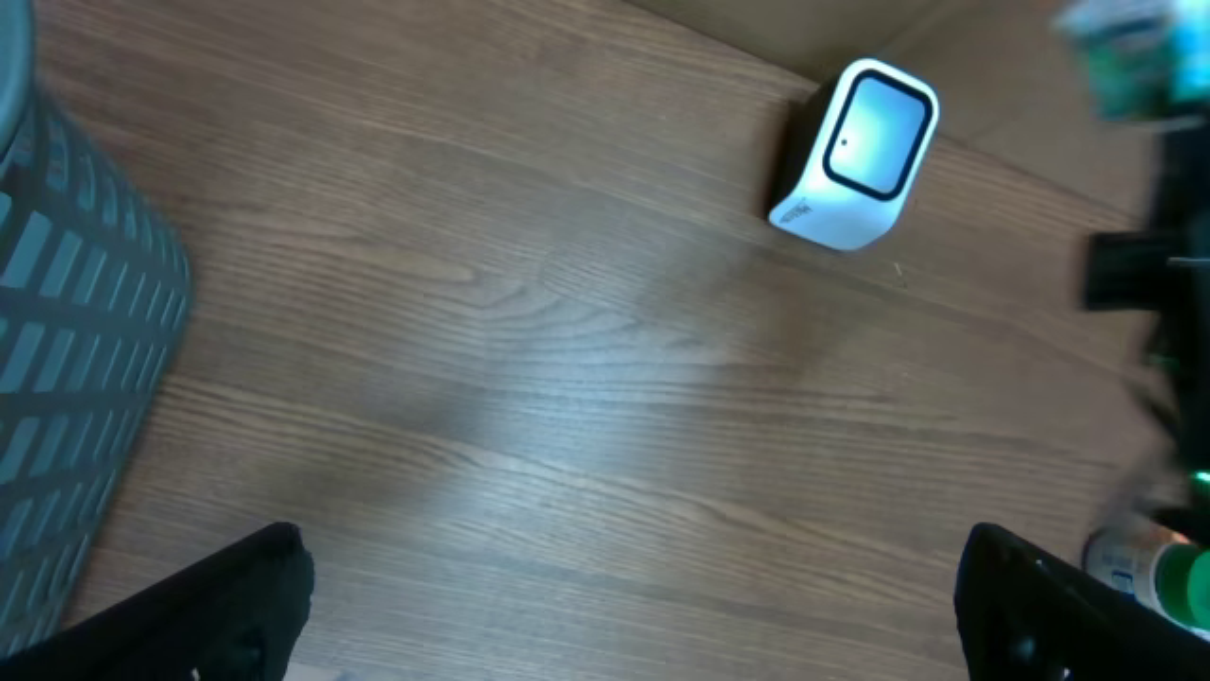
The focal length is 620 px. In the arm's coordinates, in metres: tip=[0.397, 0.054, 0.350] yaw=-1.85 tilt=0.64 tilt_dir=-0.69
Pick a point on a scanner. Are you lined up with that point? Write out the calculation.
Scanner: pixel (859, 156)
Where the gripper would land if lowered straight down: (464, 447)
Gap right in the image ≈ 0.276 m
Gap up in the image ≈ 0.220 m
Image right, in the arm's axes = (cos(yaw), sin(yaw)) = (cos(-1.85), sin(-1.85)) = (-0.276, -0.961)
Image up, in the arm's axes = (-sin(yaw), cos(yaw)) = (0.961, -0.276)
Move = gap right * image right + gap up * image up = 0.276 * (-0.276, -0.961) + 0.220 * (0.961, -0.276) = (0.135, -0.326) m
Target = tip + move = (0.397, 0.054) + (0.135, -0.326) = (0.532, -0.272) m
Length of the move = sqrt(0.135^2 + (-0.326)^2) = 0.353 m
Lined up (within 0.02 m)? 0.353 >= 0.02, so no
